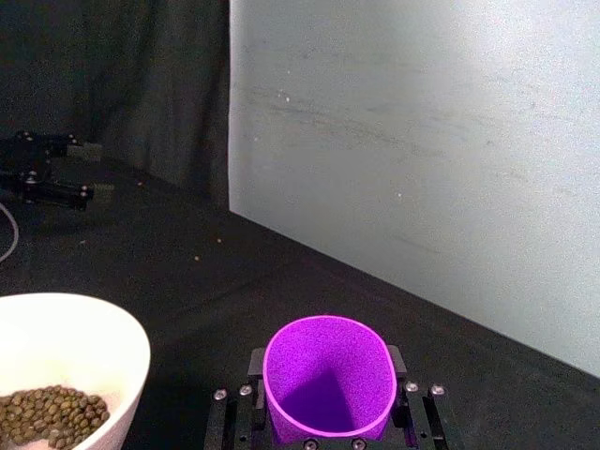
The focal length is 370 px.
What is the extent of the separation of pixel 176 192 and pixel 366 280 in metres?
0.394

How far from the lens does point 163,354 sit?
1.015 feet

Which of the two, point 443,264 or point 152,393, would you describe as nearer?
point 152,393

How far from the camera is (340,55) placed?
76.7 centimetres

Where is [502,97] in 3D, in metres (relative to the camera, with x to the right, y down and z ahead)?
(0.340, -0.215, 0.612)

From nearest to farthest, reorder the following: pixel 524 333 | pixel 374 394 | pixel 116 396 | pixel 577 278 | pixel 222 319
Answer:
pixel 374 394 < pixel 116 396 < pixel 222 319 < pixel 577 278 < pixel 524 333

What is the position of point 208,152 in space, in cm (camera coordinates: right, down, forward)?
(-22.4, -18.1, 91.2)

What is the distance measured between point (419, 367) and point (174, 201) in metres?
0.471

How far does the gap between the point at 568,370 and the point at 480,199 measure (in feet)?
1.190

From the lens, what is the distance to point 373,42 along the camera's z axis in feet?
2.365

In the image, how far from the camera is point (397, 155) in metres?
0.740

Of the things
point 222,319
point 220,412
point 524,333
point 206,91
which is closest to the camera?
point 220,412

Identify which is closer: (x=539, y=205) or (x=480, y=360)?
(x=480, y=360)

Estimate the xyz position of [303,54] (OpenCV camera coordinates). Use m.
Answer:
(0.009, -0.381, 0.820)

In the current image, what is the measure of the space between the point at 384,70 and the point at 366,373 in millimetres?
687

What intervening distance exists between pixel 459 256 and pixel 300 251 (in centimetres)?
36.4

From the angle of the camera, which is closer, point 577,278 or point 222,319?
point 222,319

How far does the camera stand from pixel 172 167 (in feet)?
3.084

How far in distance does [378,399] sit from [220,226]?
1.463 feet

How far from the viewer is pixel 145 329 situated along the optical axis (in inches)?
13.12

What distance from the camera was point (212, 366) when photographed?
306 millimetres

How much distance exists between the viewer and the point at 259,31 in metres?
0.878

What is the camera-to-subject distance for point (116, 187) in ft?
2.163
